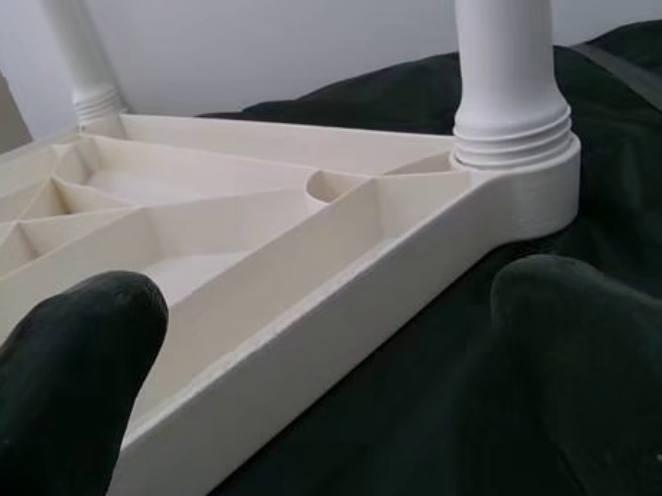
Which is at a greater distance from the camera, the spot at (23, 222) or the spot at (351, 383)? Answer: the spot at (23, 222)
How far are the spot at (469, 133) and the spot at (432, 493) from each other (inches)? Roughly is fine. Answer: about 6 in
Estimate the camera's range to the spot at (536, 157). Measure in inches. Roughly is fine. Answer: about 10 in
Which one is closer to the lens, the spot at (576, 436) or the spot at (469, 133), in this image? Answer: the spot at (576, 436)
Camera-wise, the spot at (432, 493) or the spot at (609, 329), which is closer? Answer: the spot at (609, 329)
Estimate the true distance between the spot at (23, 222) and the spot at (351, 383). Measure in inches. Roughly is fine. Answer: about 9 in
